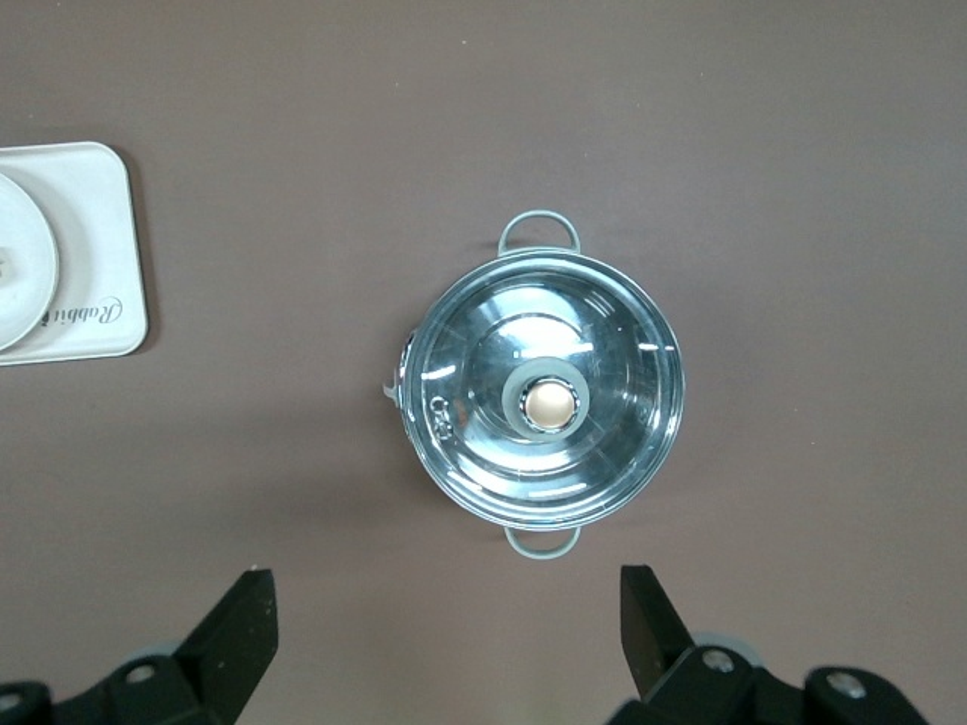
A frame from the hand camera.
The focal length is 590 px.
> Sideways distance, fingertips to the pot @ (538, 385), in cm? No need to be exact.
5 centimeters to the right
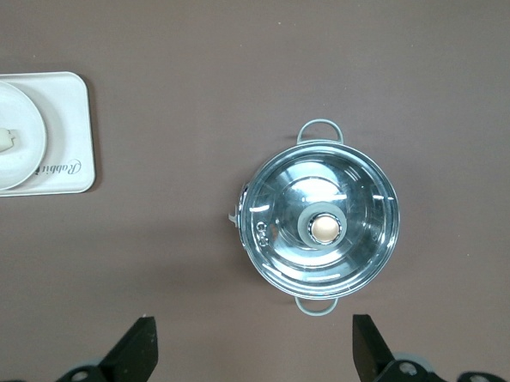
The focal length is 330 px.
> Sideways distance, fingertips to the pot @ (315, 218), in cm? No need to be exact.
7 centimeters to the right
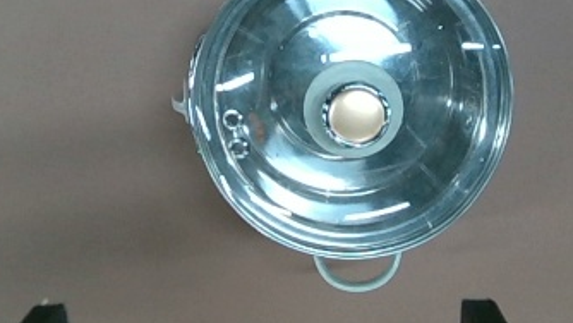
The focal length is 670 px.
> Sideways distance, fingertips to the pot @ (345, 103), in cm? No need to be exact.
4 centimeters to the right
